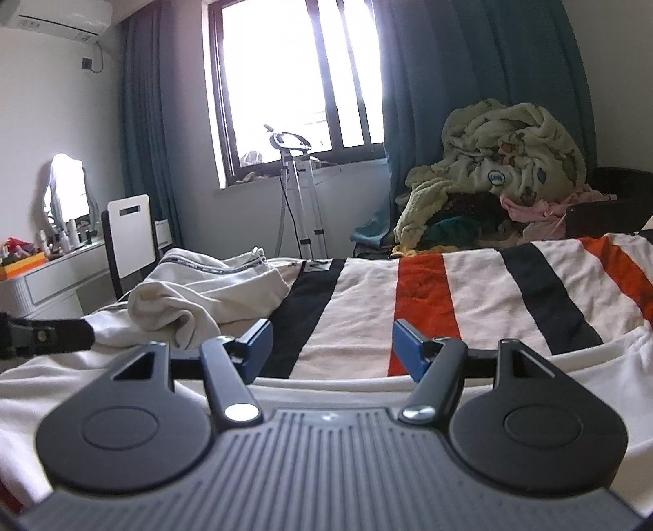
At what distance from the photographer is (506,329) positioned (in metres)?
0.345

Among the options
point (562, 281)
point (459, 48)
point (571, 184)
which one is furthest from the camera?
point (459, 48)

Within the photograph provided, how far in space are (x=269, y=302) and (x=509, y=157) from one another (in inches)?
48.12

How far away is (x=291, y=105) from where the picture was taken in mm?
1758

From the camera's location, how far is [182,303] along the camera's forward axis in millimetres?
399

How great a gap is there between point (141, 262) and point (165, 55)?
1505 millimetres

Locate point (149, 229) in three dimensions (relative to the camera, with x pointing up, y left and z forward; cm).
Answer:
(13.2, 95.3, 137.6)

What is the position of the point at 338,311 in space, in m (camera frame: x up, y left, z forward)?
(-0.090, -0.009, 0.479)

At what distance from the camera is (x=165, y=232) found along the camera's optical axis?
176.6 centimetres

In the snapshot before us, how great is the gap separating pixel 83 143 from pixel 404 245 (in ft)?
6.758

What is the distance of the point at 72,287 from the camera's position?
0.986 meters

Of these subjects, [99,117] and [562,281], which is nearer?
[562,281]

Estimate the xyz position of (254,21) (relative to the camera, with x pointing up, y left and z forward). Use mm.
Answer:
(1616, 540, 1603)

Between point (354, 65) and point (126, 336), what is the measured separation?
1.817 meters

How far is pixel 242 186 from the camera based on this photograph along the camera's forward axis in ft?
5.917

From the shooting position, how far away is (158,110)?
5.519ft

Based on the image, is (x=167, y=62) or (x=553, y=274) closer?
(x=553, y=274)

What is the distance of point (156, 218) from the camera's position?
181.6 cm

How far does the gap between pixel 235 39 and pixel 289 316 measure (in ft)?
6.815

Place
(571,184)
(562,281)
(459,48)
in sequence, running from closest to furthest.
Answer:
(562,281), (571,184), (459,48)

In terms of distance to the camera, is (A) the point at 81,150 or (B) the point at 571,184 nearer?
(B) the point at 571,184

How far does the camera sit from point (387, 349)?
0.368 m

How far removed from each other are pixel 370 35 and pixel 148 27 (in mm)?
1663
